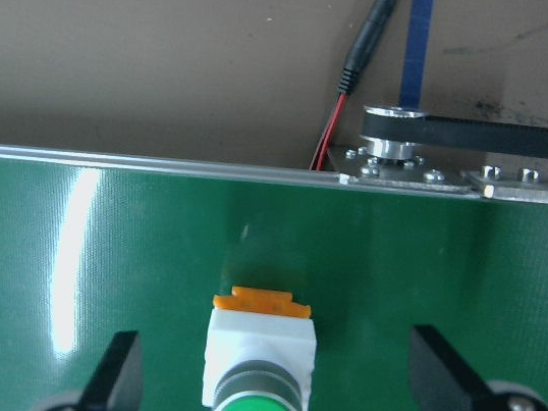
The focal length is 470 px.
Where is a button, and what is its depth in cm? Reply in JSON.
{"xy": [260, 354], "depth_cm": 17.4}
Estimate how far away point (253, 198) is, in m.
0.184
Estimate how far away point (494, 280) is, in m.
0.183
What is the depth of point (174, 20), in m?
0.239
